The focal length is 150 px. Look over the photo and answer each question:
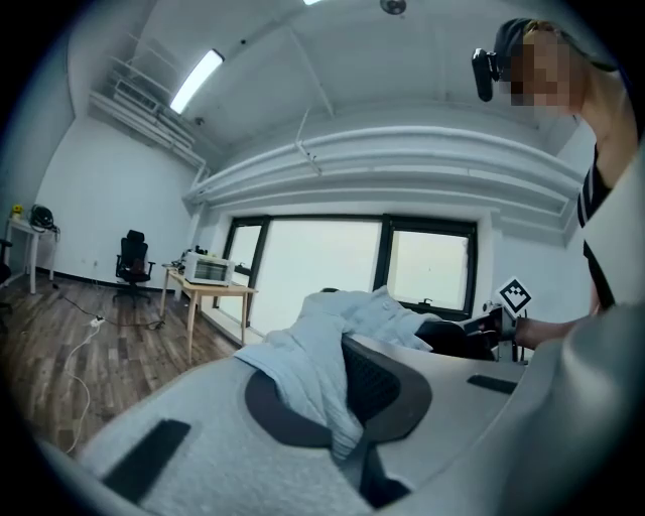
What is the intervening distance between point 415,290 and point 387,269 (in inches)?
13.29

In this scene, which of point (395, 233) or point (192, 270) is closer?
point (192, 270)

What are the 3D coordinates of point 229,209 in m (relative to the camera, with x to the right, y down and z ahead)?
(-1.611, -0.812, 2.206)

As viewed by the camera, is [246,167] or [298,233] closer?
[246,167]

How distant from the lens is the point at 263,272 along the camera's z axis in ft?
6.779

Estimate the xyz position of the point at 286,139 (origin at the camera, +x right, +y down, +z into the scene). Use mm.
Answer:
(-583, -1725, 1850)

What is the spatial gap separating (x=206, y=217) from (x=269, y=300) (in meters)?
2.211

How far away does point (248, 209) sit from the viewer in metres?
1.983

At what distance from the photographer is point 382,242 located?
143.6 centimetres

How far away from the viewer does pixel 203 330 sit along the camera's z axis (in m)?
1.589

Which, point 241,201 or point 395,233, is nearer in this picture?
point 395,233

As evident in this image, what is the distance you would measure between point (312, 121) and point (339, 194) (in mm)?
1378

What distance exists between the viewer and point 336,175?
1.375 meters

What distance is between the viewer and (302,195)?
1.620 metres

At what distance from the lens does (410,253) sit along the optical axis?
138.3cm

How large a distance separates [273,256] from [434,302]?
1972 mm

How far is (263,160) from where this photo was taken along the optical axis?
123.5 cm

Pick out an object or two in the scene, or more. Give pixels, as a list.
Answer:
- black sleeve (589,200)
